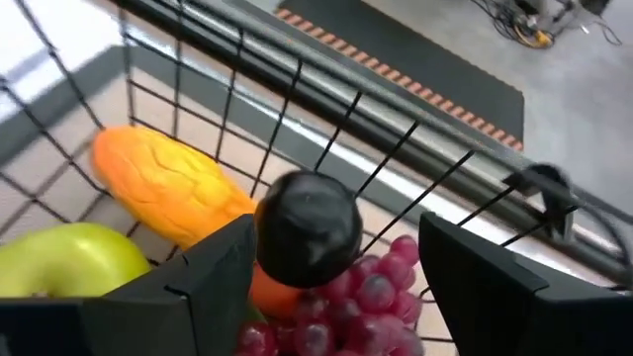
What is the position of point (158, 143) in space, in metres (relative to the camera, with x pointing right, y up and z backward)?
(-0.084, 0.018, -0.175)

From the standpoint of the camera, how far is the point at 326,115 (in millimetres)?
295

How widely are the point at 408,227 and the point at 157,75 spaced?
0.24 metres

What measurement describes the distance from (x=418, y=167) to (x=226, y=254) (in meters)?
0.25

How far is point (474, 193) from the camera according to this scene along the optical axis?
29.7cm

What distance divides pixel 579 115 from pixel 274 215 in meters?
2.44

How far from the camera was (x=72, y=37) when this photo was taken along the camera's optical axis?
0.26 metres

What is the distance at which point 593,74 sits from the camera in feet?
7.29

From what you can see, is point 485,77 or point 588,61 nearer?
point 485,77

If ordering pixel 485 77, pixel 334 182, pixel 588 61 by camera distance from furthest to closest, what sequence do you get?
pixel 588 61 > pixel 485 77 > pixel 334 182

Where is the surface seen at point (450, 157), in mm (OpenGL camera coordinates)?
(124, 18, -300)

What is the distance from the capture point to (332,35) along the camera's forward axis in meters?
1.67

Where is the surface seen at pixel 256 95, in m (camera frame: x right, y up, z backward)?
(-0.052, 0.071, -0.286)

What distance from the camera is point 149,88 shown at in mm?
257

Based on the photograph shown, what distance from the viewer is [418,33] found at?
6.143 feet

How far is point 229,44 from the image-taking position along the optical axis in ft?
0.95

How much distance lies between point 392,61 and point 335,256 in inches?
67.45

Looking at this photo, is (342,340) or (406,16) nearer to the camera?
(342,340)

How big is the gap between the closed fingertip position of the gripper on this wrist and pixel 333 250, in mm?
43

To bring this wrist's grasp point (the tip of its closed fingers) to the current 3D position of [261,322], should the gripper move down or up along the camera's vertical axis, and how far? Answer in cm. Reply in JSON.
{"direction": "down", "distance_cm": 5.0}

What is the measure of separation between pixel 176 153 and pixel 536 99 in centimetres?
225.6

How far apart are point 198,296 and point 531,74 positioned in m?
2.47

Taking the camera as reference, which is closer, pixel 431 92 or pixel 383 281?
pixel 383 281

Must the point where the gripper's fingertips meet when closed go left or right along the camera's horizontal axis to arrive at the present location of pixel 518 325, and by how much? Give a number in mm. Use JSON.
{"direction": "right", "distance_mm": 29}

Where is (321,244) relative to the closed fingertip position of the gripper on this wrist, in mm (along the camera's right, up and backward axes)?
(-8, -12, -39)

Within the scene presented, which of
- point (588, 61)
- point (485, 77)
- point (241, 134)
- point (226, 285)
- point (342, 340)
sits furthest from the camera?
point (588, 61)

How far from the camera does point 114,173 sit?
16.3 centimetres
